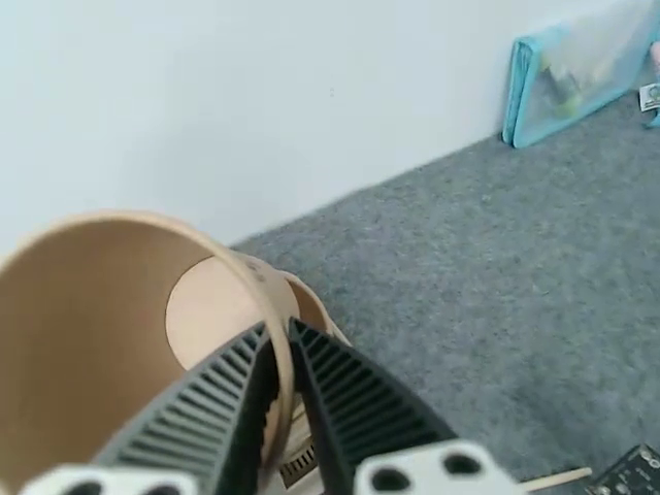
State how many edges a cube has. Twelve edges
ok so point (649, 463) and point (402, 258), which one is further away from the camera in this shot
Use a full sentence. Of the two, point (649, 463) and point (402, 258), the farther is point (402, 258).
What's the as-the-crow-flies distance from the light blue pouch located at (576, 72) to point (238, 87) (inches)? Use a full sentence. The straight-line distance between the light blue pouch located at (576, 72) and point (238, 87) is 12.8 inches.
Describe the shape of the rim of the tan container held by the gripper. Round and curved
Tell me whether point (498, 275) is closer to the camera than point (637, 45). Yes
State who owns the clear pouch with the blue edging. The photo can't show that.
Camera-to-light blue pouch located at (576, 72) range (inches)? Use a full sentence. The photo places the light blue pouch located at (576, 72) at a depth of 17.6 inches.
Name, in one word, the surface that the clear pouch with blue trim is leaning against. Wall
